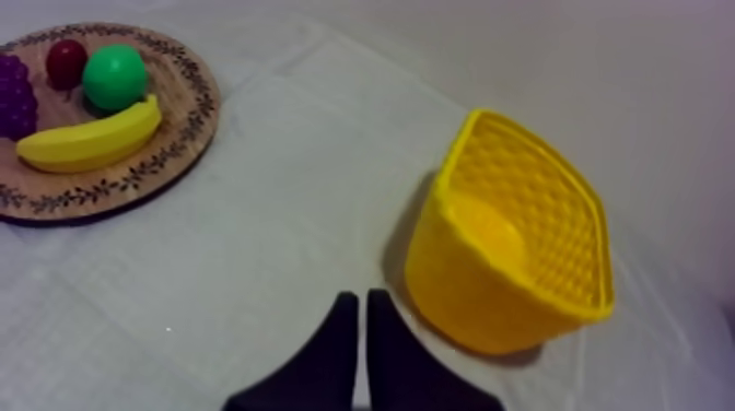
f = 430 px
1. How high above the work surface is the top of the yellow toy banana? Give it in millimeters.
40 millimeters.
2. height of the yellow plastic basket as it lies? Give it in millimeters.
109 millimeters.
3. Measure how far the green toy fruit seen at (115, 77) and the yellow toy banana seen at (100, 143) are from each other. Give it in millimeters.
70 millimeters.
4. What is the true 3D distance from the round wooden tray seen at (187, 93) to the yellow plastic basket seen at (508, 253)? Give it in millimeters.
385 millimeters.
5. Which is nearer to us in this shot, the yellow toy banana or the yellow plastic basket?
The yellow toy banana.
